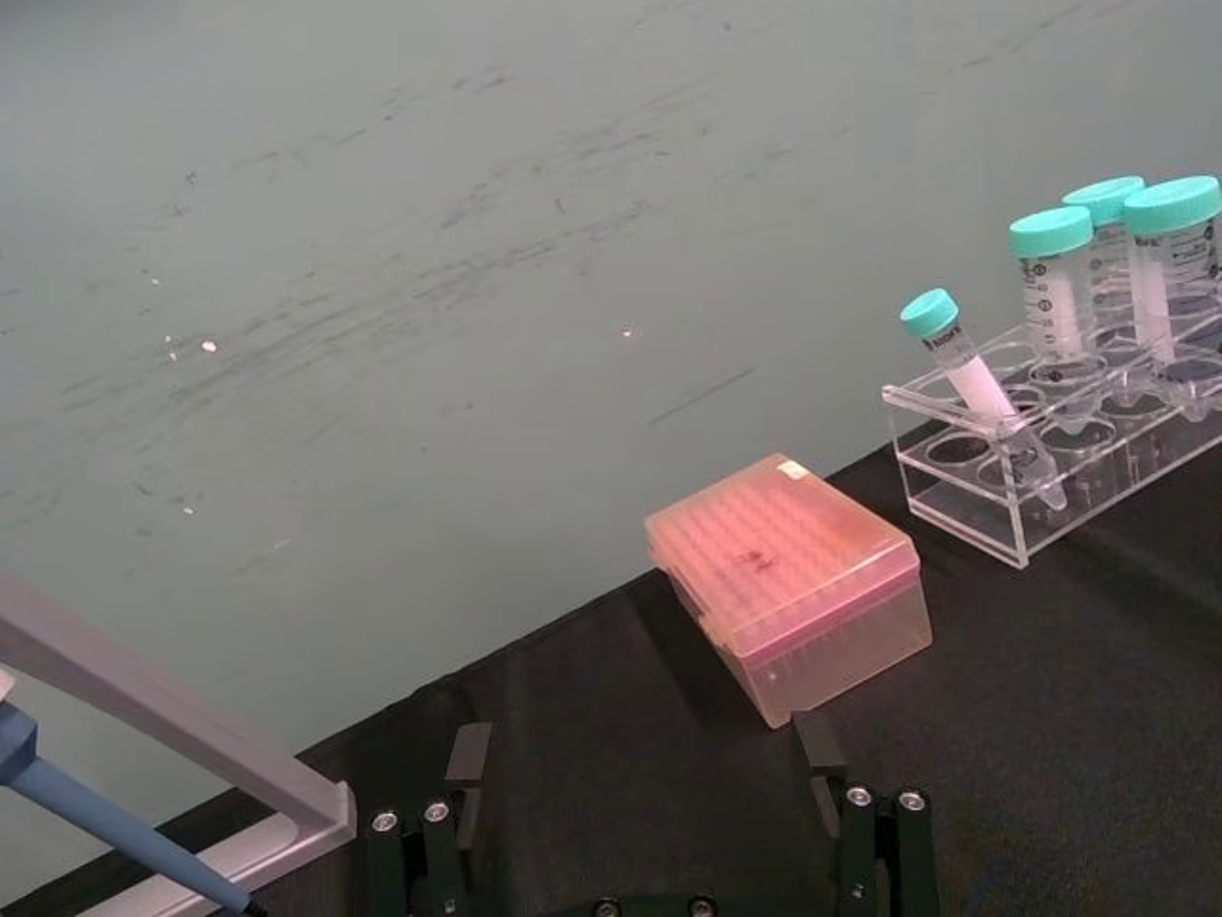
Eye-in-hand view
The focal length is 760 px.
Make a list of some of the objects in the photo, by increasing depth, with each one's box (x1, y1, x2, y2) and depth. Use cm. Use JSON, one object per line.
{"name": "pink pipette tip box", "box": [645, 455, 932, 728], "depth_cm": 29.4}
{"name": "gray plastic stand", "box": [0, 569, 357, 917], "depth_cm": 33.6}
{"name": "clear acrylic tube rack", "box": [882, 308, 1222, 569], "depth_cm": 35.9}

